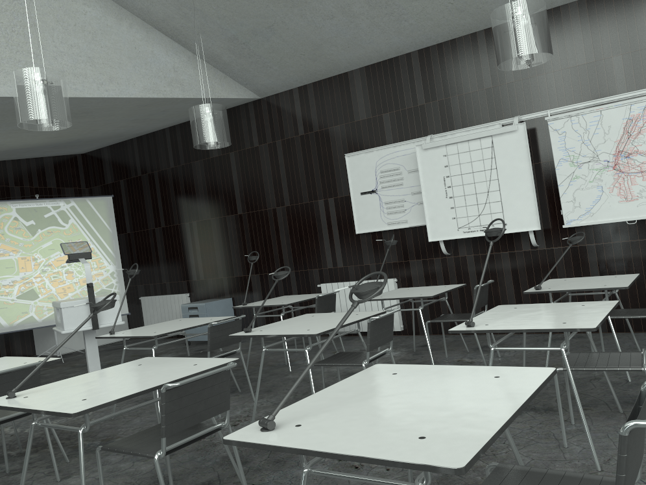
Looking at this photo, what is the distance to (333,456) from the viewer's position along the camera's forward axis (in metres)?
1.39

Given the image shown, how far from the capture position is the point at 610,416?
10.8 feet

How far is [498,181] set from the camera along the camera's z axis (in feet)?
19.3

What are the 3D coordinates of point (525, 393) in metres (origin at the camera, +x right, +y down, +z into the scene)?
(0.59, 0.44, 1.68)

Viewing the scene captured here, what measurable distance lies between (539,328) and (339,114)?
195 inches

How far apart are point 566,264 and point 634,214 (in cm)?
78

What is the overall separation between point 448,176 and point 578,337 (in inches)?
81.7

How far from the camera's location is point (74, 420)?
463 centimetres

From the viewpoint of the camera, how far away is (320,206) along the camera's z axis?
24.2ft

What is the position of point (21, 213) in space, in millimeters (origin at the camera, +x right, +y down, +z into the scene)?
(-4174, -395, 7973)

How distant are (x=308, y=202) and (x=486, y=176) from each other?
2.43 metres

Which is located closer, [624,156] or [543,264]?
[624,156]

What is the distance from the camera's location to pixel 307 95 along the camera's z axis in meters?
7.42

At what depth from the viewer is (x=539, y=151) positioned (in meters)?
5.86

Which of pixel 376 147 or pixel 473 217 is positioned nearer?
pixel 473 217

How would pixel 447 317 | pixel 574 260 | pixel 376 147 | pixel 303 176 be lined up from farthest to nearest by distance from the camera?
pixel 303 176 > pixel 376 147 > pixel 574 260 > pixel 447 317

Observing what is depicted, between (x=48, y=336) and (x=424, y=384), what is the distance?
816cm

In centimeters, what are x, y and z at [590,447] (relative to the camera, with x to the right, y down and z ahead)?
(123, 95, 265)

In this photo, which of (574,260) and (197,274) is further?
(197,274)

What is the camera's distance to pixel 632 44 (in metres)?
5.39

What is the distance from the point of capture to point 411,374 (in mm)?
2086

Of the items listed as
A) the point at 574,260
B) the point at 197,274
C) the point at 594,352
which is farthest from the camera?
the point at 197,274

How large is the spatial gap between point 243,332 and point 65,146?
6.28 meters
